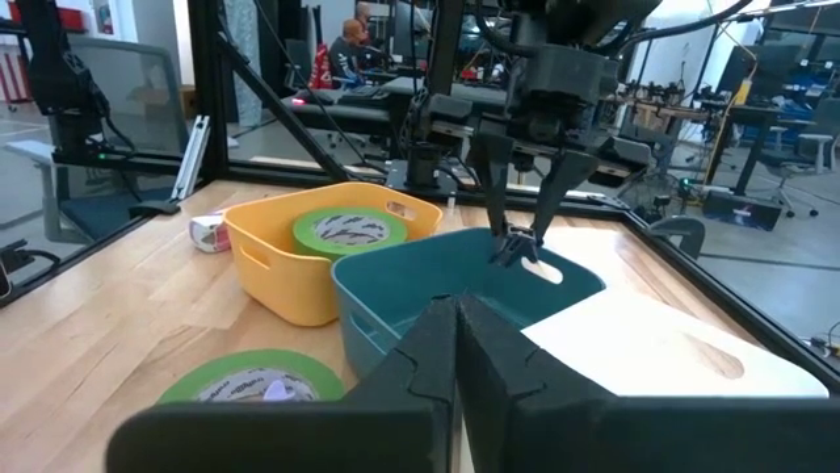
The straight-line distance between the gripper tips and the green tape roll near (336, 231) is thirty-four centimetres.
